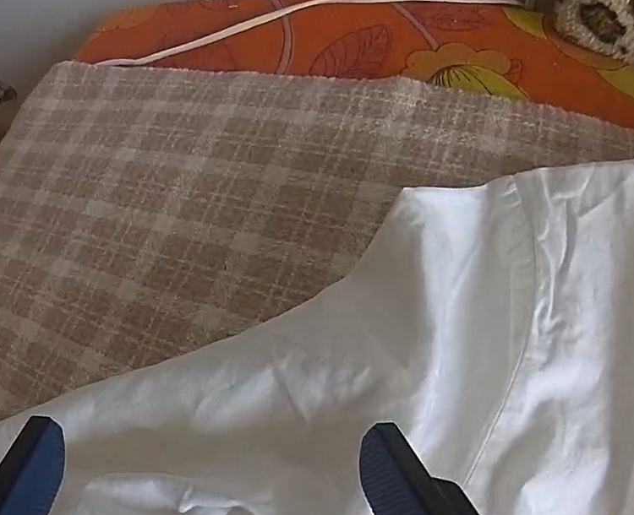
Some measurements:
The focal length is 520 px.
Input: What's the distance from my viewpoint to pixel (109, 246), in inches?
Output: Roughly 9.8 inches.
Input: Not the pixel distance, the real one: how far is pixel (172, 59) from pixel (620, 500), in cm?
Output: About 32.0 centimetres.
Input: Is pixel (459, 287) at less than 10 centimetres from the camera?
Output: No
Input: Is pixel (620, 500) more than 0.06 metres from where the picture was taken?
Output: Yes
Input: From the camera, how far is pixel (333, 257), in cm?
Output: That's 22.0 centimetres.
